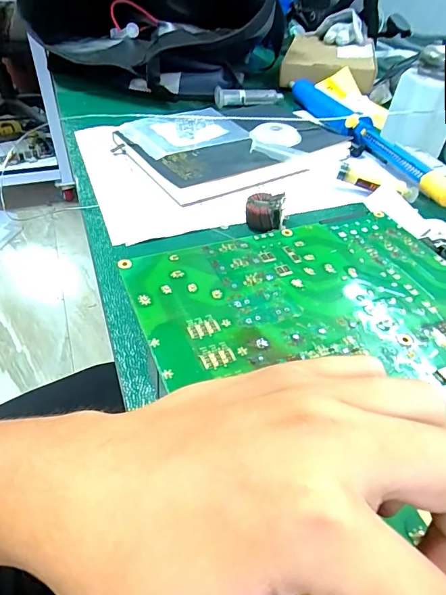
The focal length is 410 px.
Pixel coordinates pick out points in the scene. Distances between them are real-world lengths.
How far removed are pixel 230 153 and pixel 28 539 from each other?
35.5 centimetres

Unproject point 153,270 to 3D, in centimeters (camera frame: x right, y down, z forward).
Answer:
(-3.9, -1.5, 22.5)

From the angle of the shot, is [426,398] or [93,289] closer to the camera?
[426,398]

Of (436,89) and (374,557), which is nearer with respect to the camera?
(374,557)

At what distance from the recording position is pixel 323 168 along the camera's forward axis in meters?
0.423

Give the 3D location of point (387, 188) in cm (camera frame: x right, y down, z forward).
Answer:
(15.2, -10.0, 37.4)

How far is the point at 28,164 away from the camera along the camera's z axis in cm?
155.7

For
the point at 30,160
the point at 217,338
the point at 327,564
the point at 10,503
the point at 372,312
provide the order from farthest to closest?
the point at 30,160, the point at 372,312, the point at 217,338, the point at 10,503, the point at 327,564

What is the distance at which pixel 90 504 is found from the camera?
0.365ft

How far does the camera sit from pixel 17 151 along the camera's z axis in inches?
60.93

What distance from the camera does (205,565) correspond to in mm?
92

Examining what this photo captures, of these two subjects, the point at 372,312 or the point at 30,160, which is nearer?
the point at 372,312

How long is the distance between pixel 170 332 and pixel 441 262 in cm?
18.2

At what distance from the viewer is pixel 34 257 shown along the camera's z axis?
59.06 inches

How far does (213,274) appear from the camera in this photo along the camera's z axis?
23.0 centimetres

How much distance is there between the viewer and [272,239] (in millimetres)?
262

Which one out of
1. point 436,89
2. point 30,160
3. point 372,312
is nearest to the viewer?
point 372,312

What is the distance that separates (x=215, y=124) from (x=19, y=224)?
1365mm

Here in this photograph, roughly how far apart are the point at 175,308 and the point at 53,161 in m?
1.618

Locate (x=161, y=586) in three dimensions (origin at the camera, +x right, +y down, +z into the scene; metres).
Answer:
(-0.014, 0.068, 0.095)

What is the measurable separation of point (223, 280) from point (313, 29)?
0.675m

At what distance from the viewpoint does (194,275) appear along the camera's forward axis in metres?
0.228
